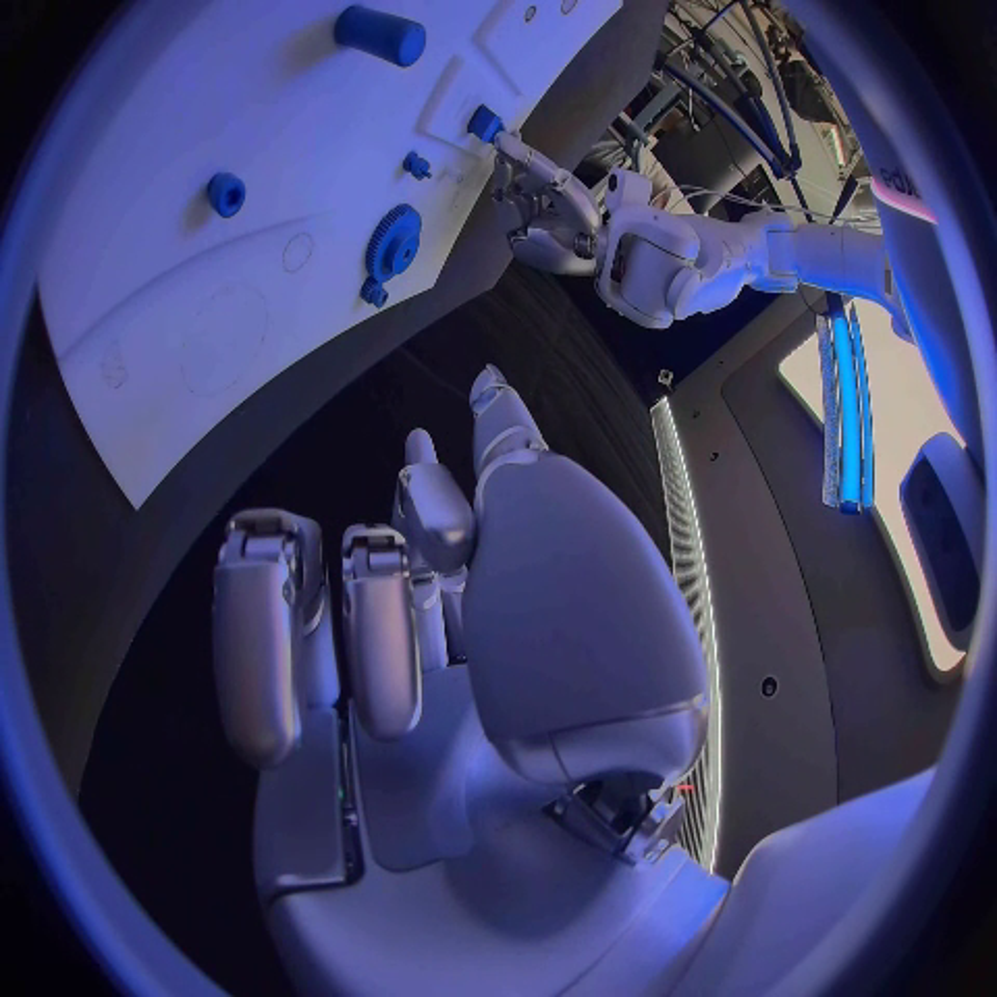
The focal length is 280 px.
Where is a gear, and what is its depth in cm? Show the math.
Location: (389, 244)
Endpoints: (377, 278), (413, 207)
Span in pixels = sqrt((413 - 377)^2 + (278 - 207)^2) = 80 px
Physical span ≈ 5.8 cm
Depth = focal length * physical span / span in pixels = 280 * 5.8 / 80 = 20.3 cm
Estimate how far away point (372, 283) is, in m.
0.214
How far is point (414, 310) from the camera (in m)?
0.397
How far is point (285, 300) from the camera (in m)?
0.143
